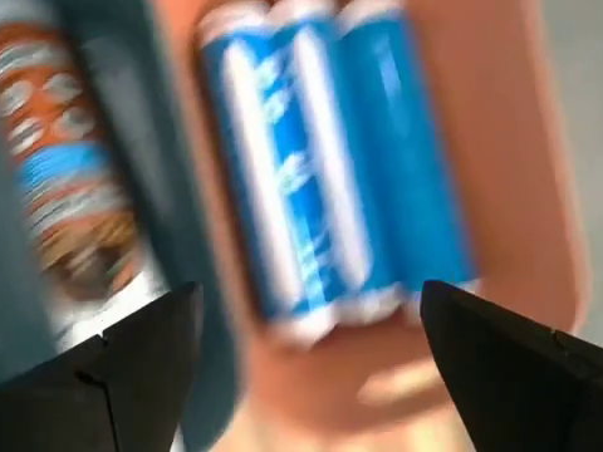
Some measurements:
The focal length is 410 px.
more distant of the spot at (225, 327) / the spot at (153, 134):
the spot at (153, 134)
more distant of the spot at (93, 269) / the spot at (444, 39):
the spot at (444, 39)
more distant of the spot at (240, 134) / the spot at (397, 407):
the spot at (240, 134)
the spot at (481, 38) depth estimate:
24.9 cm
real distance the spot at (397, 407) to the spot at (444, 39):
23.3 cm
